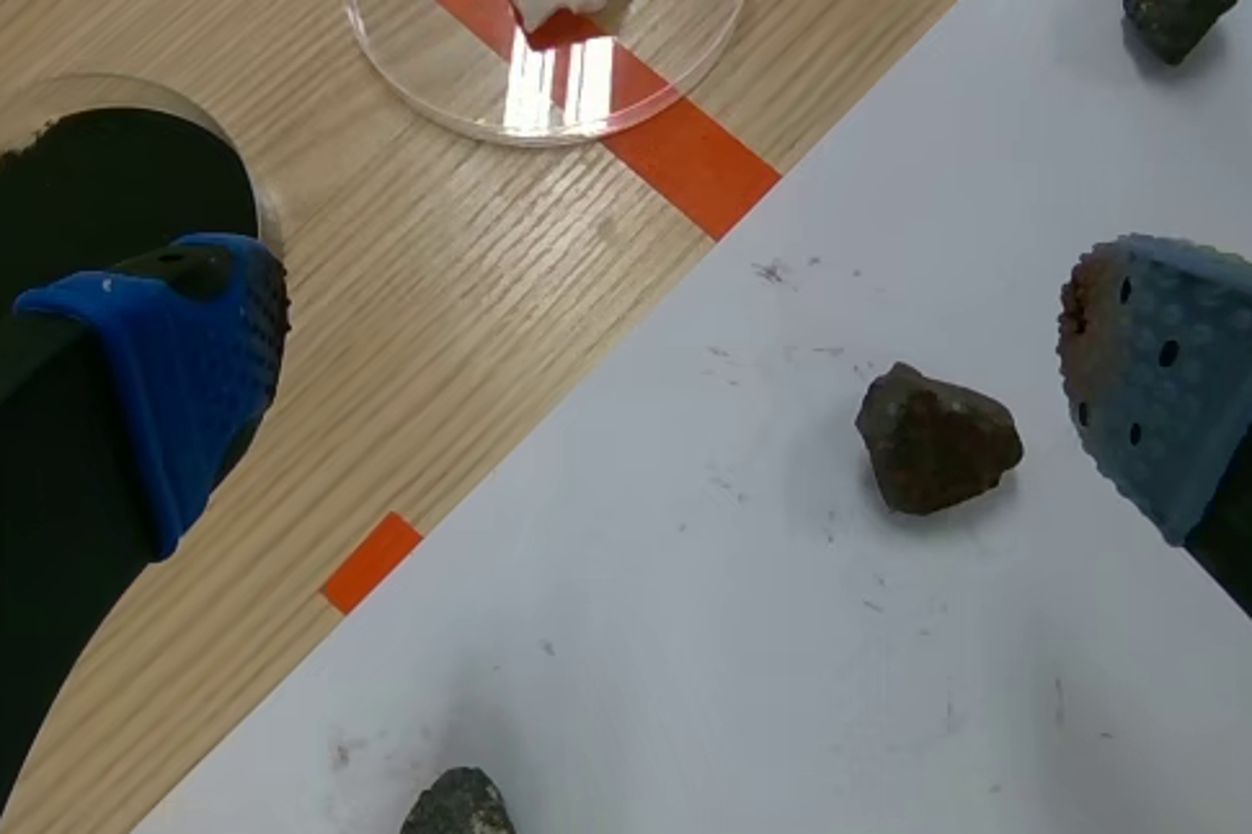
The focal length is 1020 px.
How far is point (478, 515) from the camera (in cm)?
18.9
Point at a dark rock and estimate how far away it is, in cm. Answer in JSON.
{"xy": [940, 437], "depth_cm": 16.7}
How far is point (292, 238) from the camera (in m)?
0.212
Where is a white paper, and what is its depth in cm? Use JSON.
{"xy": [716, 670], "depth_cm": 17.6}
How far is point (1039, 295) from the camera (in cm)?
19.4
